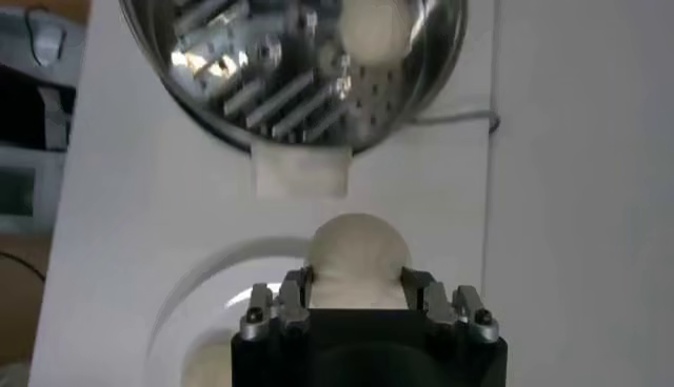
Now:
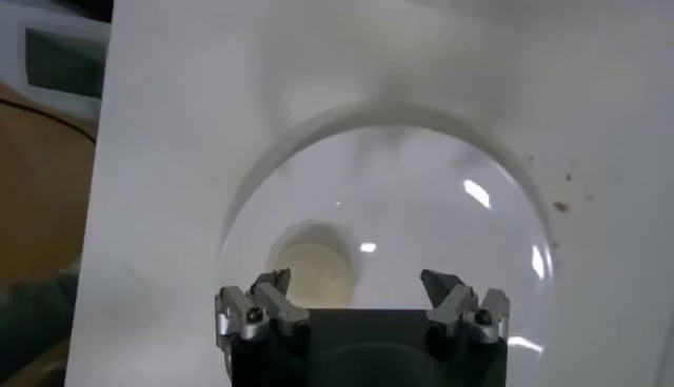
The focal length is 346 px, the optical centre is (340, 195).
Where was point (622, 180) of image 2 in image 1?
[427, 269]
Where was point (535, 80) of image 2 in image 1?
[360, 213]
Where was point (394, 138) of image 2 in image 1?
[267, 264]
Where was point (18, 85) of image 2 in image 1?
out of view
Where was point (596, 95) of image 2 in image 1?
[401, 217]
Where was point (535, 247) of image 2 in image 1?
hidden
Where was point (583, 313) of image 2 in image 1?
hidden
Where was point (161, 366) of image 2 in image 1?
out of view
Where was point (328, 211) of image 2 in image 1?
[226, 320]
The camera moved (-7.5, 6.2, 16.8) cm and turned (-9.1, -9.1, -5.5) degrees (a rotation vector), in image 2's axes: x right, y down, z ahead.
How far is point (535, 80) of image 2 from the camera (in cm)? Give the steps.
In image 1: (360, 213)
Lens distortion: small
Without the rotation = (360, 213) rotated by (9.1, 9.1, 5.5) degrees = (417, 162)
Shift in x = 417 - 535 = -118 px
Pixels from centre = 417 - 340 = 77 px
Depth = (focal length × move right - pixels from centre × move ahead) / shift = (346 × (-7.5) - 77 × 16.8) / (-118) = (-2595 - 1293.6) / (-118) = -3888.6 / (-118) = 33.0 cm
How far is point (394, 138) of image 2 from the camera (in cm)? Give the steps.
In image 1: (267, 264)
Lens distortion: small
Without the rotation = (267, 264) rotated by (9.1, 9.1, 5.5) degrees = (320, 203)
Shift in x = 320 - 394 = -74 px
Pixels from centre = 320 - 340 = -20 px
Depth = (focal length × move right - pixels from centre × move ahead) / shift = (346 × (-7.5) - (-20) × 16.8) / (-74) = (-2595 - (-336)) / (-74) = -2259 / (-74) = 30.5 cm
